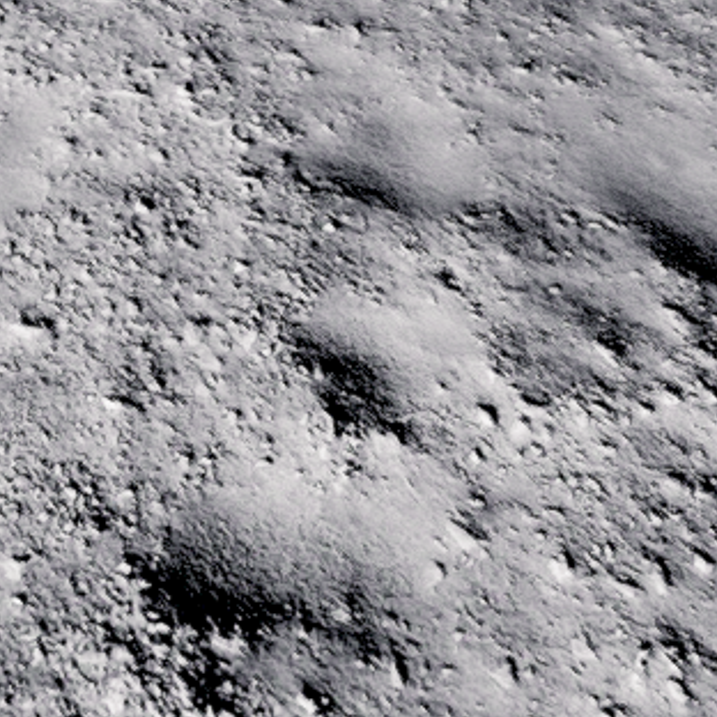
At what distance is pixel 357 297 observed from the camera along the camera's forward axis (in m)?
3.48

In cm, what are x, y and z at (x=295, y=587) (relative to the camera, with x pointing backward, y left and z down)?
(-277, 24, 83)

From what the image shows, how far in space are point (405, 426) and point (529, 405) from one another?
0.56 m

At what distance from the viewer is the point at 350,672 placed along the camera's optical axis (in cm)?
262

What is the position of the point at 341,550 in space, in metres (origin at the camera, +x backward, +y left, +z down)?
(-2.86, 0.08, 0.72)

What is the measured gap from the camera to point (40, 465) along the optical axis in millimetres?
2922

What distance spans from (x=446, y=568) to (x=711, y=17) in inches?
174

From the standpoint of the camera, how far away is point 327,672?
262 centimetres

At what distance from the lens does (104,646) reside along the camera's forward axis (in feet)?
8.48

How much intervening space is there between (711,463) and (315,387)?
5.50 feet

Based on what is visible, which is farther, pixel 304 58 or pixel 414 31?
pixel 414 31

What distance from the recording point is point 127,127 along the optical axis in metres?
3.92

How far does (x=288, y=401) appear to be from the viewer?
10.4 feet

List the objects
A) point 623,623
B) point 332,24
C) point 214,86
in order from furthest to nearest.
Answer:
point 332,24
point 214,86
point 623,623

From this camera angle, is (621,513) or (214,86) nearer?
(621,513)

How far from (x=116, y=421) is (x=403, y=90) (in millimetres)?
2598

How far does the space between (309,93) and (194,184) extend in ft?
3.22

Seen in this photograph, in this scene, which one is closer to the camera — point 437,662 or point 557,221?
point 437,662

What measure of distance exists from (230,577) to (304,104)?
8.78 ft

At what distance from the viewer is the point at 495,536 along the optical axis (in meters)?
2.96

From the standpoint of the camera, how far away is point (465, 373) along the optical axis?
3.32 metres

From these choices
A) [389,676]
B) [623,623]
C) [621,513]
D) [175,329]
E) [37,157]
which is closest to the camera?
[389,676]

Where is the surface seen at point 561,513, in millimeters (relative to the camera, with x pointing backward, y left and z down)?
(-3038, -792, 601)
